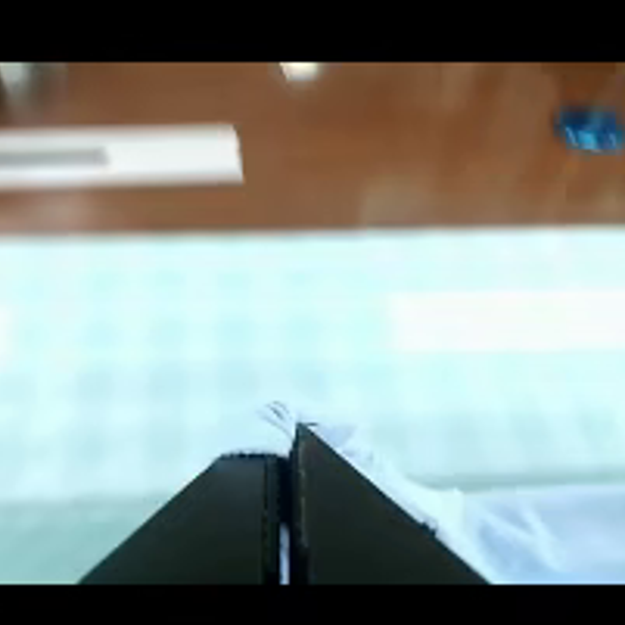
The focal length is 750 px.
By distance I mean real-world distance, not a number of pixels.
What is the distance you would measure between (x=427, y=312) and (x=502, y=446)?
187mm

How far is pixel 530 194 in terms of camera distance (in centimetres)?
205.4

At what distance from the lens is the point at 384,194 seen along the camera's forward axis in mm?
2000

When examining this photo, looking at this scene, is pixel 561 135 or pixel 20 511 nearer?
pixel 20 511

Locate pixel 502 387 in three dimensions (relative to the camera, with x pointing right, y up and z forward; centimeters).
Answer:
(20.8, -8.2, 82.4)

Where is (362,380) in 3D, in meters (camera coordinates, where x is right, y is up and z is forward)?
(0.054, -0.074, 0.810)

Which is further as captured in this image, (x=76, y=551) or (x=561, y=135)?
(x=561, y=135)

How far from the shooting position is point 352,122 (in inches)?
87.37

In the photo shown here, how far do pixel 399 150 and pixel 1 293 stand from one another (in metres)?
1.495

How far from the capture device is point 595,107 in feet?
7.794

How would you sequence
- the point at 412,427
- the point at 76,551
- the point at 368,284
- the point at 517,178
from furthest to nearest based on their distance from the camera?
the point at 517,178 > the point at 368,284 > the point at 412,427 > the point at 76,551

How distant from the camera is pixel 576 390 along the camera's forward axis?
832 mm

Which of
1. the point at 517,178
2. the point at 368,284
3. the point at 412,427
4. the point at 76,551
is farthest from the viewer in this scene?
the point at 517,178

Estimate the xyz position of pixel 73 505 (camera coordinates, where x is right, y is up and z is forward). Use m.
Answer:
(-0.222, -0.179, 0.683)

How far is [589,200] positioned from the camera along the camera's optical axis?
2061 mm

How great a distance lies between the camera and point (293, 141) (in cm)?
212.9

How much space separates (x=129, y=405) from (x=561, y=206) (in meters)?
1.577

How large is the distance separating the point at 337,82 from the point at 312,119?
0.730 ft

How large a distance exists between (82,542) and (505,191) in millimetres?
1664

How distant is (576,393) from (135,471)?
48.1cm

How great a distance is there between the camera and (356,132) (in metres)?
2.185

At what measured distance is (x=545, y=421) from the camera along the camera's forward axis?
2.628ft

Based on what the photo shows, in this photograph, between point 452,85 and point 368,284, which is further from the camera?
point 452,85
